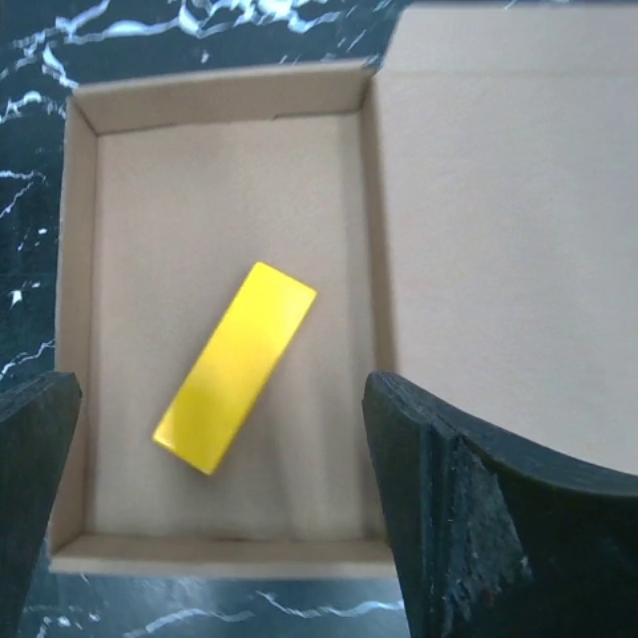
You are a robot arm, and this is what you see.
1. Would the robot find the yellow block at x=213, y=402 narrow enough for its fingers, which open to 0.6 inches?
No
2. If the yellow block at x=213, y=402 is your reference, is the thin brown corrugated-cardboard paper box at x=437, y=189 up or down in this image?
Up
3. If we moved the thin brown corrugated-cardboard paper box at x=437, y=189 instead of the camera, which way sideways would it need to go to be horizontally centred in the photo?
Left
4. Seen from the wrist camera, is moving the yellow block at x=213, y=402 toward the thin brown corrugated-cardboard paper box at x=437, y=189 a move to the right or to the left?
Right
